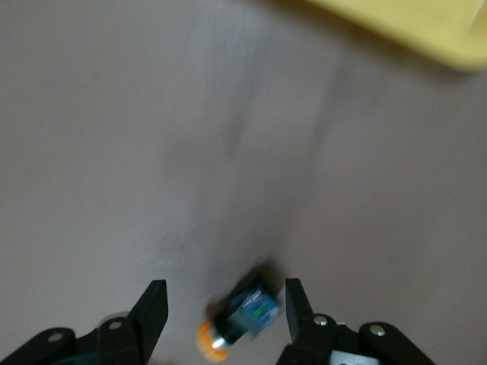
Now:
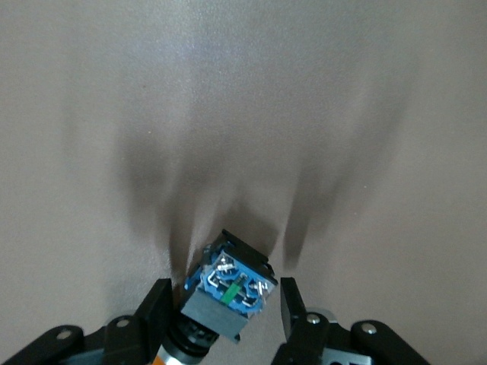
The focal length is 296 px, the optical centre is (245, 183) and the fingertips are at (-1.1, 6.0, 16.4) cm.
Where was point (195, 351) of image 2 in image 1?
[230, 341]
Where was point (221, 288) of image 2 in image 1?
[252, 309]
